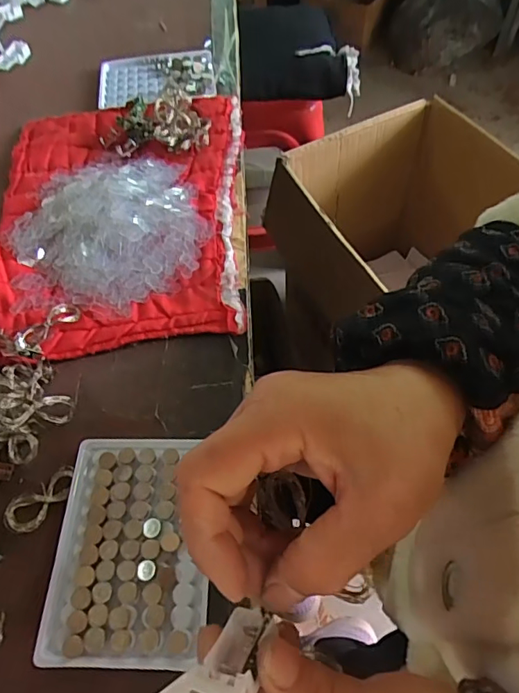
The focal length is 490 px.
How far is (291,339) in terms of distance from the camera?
1.056 metres

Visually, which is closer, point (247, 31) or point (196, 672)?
point (196, 672)

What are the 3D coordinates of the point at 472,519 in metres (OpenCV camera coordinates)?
(0.103, 0.084, 0.239)

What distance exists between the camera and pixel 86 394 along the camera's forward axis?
1.209 ft

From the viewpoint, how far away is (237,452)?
16.9 cm

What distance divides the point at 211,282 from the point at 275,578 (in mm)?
272

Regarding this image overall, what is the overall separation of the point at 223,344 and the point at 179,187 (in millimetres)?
176

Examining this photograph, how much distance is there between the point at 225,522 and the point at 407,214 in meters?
0.987

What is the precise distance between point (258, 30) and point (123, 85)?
0.576 meters

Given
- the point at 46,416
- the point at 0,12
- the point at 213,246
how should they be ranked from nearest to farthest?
1. the point at 46,416
2. the point at 213,246
3. the point at 0,12

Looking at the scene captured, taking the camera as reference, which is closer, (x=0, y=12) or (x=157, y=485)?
(x=157, y=485)

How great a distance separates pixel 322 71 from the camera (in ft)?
3.113

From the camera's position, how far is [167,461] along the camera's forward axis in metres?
0.325

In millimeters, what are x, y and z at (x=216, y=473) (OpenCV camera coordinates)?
(-15, 43, 167)

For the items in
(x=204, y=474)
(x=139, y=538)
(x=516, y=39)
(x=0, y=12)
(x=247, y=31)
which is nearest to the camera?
(x=204, y=474)

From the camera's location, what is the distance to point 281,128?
40.07 inches

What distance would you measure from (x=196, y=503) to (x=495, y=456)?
0.455 ft

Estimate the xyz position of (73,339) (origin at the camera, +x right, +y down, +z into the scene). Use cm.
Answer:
(-14.6, -0.5, 38.7)

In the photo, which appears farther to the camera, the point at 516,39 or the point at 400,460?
the point at 516,39

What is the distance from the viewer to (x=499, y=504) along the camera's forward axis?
221mm

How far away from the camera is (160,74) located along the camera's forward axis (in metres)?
0.576

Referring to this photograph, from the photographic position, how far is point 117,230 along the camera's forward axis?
424mm

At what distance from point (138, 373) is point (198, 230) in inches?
5.65
